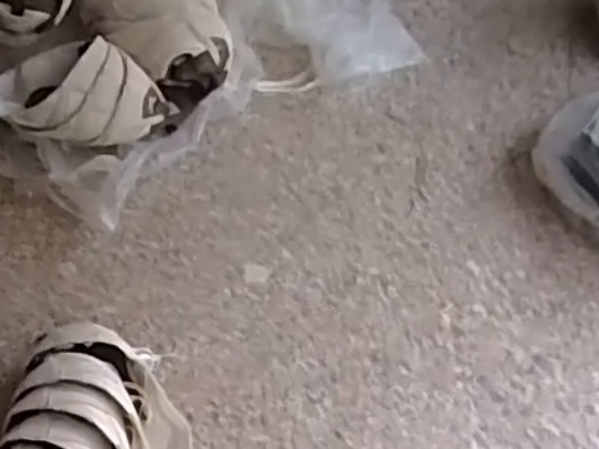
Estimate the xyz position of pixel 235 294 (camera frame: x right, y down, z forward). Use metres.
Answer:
(-0.087, 0.092, 1.002)

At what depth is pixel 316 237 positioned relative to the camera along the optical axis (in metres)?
1.059

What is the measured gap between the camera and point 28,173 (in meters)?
1.059

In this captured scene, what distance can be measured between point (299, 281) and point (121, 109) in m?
0.339

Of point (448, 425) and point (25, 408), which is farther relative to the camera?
point (448, 425)

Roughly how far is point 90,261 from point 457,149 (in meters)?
0.558

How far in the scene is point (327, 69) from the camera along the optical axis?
1.238 metres

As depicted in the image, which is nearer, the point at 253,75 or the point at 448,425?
the point at 448,425

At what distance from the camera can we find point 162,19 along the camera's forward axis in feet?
3.716

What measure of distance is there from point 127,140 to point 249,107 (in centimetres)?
21.8

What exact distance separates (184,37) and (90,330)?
46.6 centimetres

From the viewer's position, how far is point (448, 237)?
3.580 feet

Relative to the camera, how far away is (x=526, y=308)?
103.2 centimetres

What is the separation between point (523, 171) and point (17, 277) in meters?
0.719

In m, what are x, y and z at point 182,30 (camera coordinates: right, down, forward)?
(-0.170, -0.269, 1.119)

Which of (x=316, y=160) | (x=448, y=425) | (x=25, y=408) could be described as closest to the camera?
(x=25, y=408)

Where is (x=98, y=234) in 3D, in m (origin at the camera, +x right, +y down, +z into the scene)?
(-0.275, 0.013, 1.030)

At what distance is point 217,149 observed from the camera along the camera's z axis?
1153mm

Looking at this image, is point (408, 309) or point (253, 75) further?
point (253, 75)

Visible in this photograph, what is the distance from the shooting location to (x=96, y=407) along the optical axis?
29.73 inches

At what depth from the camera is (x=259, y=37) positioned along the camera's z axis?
4.270 ft

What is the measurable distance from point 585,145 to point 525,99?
20.9 cm

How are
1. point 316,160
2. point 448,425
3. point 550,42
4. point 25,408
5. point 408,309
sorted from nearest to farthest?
1. point 25,408
2. point 448,425
3. point 408,309
4. point 316,160
5. point 550,42
